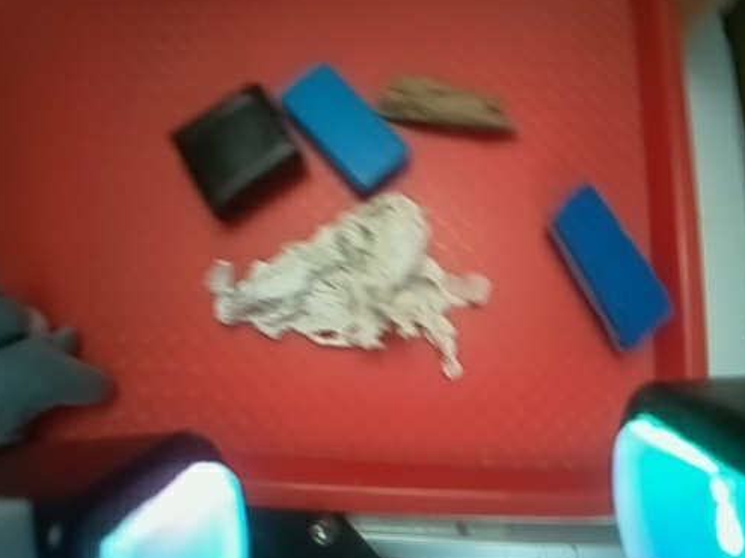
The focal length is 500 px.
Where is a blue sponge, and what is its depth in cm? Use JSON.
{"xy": [613, 264], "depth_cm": 22.7}
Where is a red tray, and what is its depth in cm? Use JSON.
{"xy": [59, 6], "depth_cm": 24.5}
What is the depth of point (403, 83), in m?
0.247
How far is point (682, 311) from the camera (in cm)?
22.8
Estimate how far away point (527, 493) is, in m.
0.212
